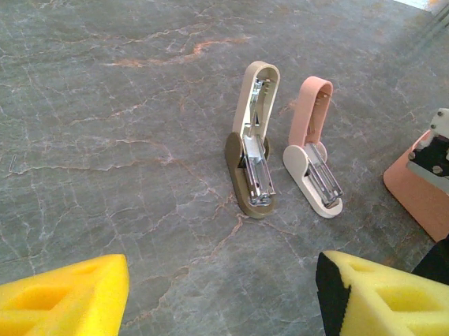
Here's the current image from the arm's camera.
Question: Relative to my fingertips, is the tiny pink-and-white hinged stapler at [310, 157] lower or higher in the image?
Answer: Higher.

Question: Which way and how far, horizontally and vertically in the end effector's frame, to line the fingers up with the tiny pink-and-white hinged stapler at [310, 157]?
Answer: 7.3 cm to the right and 4.2 cm down.

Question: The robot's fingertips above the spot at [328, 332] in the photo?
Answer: Yes.

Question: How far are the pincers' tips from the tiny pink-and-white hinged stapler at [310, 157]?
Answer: 18.1 cm.

